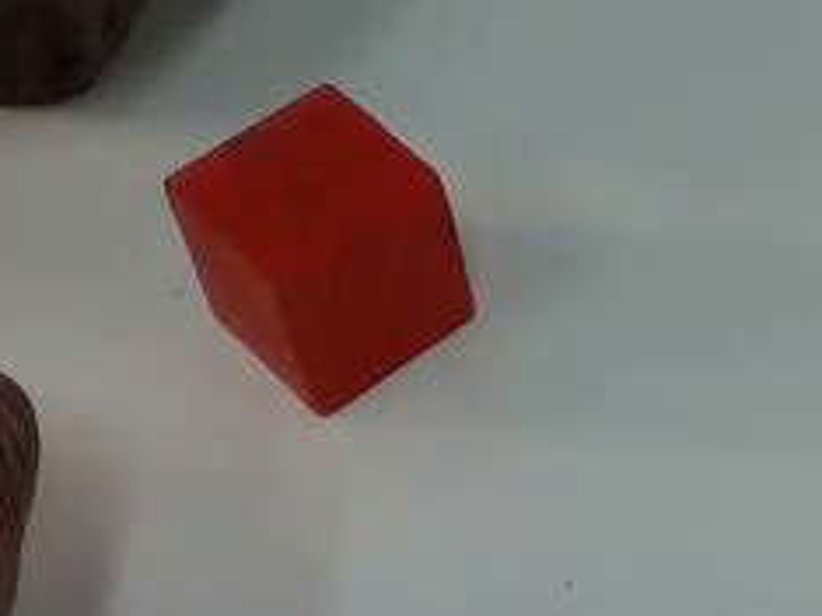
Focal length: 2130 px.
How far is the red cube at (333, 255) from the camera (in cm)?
50.2
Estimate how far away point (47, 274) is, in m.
0.55
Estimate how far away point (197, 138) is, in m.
0.58
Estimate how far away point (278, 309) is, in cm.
48.3
